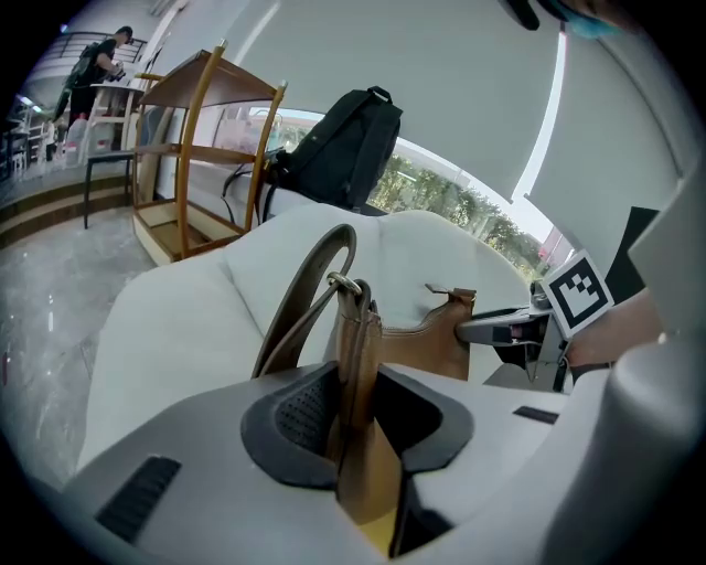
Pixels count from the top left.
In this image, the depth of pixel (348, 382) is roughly 3.7 inches.
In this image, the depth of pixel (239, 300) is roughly 6.2 inches.
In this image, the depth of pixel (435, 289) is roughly 11.2 inches.
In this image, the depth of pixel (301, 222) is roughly 8.7 inches.
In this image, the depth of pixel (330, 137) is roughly 17.8 inches.
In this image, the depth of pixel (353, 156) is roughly 18.3 inches.
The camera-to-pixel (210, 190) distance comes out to 21.7 inches.
